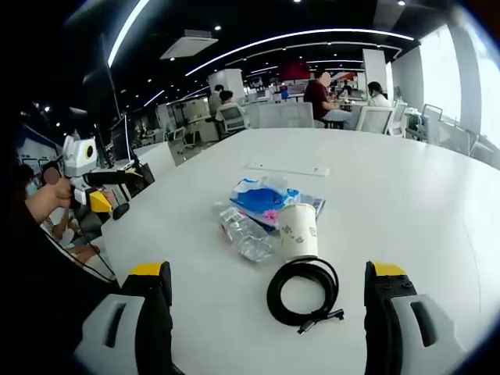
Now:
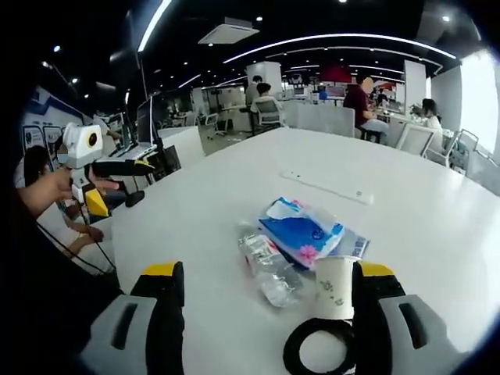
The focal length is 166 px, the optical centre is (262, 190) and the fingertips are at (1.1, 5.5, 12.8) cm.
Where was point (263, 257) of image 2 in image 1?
[234, 221]
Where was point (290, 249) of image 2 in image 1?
[256, 214]
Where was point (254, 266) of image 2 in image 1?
[228, 229]
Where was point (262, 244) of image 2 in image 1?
[232, 212]
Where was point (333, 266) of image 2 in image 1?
[288, 213]
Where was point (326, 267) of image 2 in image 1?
[283, 216]
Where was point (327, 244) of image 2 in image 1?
[285, 204]
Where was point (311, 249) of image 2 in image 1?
[273, 211]
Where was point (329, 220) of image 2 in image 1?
[283, 184]
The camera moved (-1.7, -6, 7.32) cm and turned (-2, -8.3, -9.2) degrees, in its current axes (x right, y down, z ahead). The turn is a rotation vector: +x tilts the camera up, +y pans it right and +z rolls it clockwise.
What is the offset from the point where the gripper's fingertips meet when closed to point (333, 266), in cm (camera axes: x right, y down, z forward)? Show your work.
Match in image 1: (288, 213)
Lens distortion: too large to triangulate
Depth by eye ≈ 17.7 cm
Right of the camera ≈ 8.8 cm
Down from the camera ≈ 9.6 cm
From the fingertips = (right, down, depth) − fingertips = (8.8, 9.6, 17.7) − (1.1, 5.5, 12.8) = (7.7, 4.1, 4.9) cm
Would the fingertips close on that exact spot? no
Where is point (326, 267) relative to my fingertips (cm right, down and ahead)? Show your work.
Match in image 1: (283, 216)
Lens distortion: too large to triangulate
Depth by eye ≈ 18.1 cm
Right of the camera ≈ 8.0 cm
Down from the camera ≈ 9.7 cm
From the fingertips = (right, down, depth) − fingertips = (8.0, 9.7, 18.1) − (1.1, 5.5, 12.8) = (6.9, 4.2, 5.3) cm
Would the fingertips close on that exact spot? no
